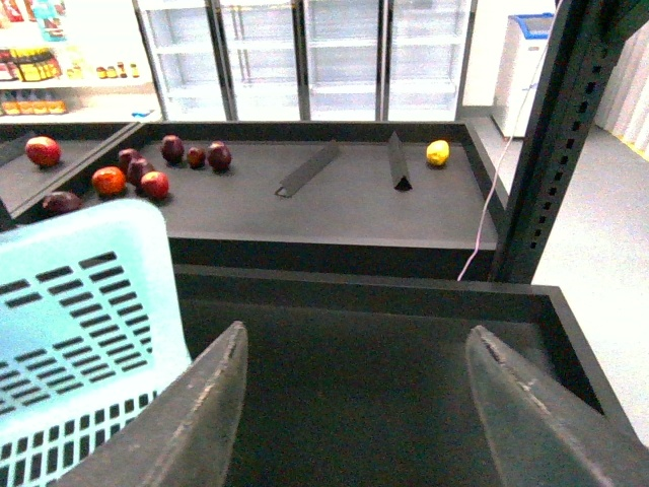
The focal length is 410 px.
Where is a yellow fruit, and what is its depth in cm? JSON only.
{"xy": [438, 151], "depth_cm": 118.8}
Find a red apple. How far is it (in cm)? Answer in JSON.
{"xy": [42, 149], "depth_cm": 133.2}
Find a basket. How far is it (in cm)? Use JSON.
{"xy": [93, 340], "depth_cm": 33.8}
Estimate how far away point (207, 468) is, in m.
0.074
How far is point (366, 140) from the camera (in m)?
1.380
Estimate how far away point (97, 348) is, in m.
0.345
